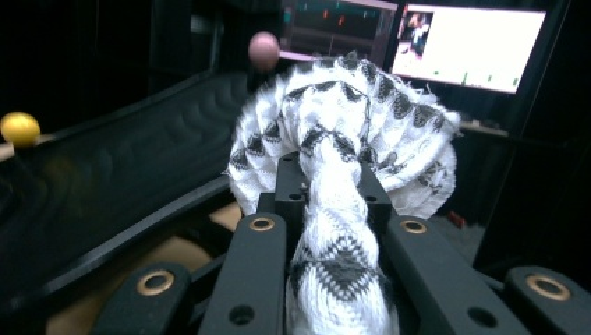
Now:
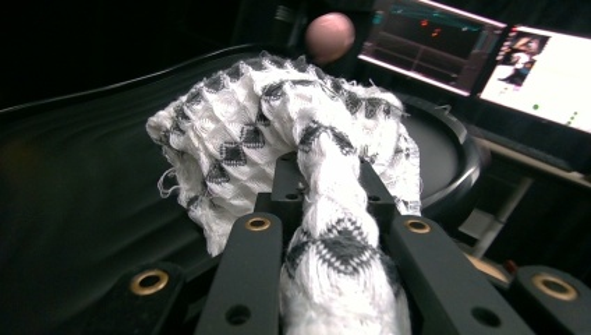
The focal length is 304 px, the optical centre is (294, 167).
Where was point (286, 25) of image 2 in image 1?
[205, 37]
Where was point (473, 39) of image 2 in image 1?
[374, 23]
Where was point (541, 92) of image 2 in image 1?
[439, 59]
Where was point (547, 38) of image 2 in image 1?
[431, 14]
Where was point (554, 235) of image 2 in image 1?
[478, 181]
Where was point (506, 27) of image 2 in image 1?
[398, 9]
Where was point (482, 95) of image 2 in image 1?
[393, 70]
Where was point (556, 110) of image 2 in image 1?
[453, 73]
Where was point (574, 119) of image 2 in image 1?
[466, 78]
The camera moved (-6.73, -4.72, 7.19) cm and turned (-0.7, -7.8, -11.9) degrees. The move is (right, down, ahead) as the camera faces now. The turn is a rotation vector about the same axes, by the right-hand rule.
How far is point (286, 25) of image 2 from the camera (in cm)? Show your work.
In image 1: (205, 37)
Lens distortion: small
Without the rotation = (205, 37) rotated by (0.7, 7.8, 11.9) degrees = (276, 25)
Parallax in x = 276 - 286 = -10 px
Pixels from centre = 276 - 294 = -18 px
Depth = (focal length · move right - pixels from centre · move ahead) / parallax = (304 · (-6.73) - (-18) · 7.19) / (-10) = (-2045.92 - (-129.42)) / (-10) = -1916.5 / (-10) = 191.7 cm
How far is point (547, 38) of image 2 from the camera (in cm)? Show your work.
In image 1: (431, 14)
Lens distortion: small
Without the rotation = (431, 14) rotated by (0.7, 7.8, 11.9) degrees = (518, 35)
Parallax in x = 518 - 547 = -29 px
Pixels from centre = 518 - 294 = 224 px
Depth = (focal length · move right - pixels from centre · move ahead) / parallax = (304 · (-6.73) - 224 · 7.19) / (-29) = (-2045.92 - 1610.56) / (-29) = -3656.48 / (-29) = 126.1 cm
